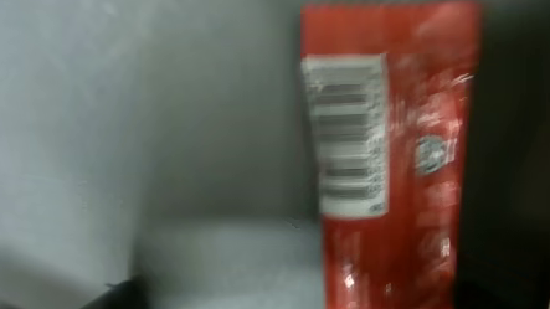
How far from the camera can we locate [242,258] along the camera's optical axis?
0.095 meters

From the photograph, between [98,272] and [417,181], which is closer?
[417,181]

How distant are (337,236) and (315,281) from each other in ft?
0.065

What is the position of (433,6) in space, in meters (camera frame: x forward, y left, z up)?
(0.070, -0.028, 0.026)

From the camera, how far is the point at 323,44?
0.237 feet

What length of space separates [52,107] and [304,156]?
5.4cm

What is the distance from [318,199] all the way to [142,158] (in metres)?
0.039

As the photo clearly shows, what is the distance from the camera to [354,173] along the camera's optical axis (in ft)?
0.253

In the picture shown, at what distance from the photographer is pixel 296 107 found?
0.084 metres

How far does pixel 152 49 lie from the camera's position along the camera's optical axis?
0.269 ft

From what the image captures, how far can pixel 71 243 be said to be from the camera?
9.6cm

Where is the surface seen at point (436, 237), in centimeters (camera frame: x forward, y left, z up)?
(8.0, -3.3, -1.7)

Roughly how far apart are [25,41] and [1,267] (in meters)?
0.053

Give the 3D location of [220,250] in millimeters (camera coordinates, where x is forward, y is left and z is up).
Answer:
(95, 13, -22)

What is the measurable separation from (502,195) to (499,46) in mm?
32

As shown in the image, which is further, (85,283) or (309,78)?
(85,283)

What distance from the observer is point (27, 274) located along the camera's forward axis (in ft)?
0.323

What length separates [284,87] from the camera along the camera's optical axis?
0.083 m

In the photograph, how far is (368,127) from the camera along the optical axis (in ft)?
0.244

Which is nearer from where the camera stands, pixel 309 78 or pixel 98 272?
pixel 309 78

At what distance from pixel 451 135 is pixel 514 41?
23 millimetres
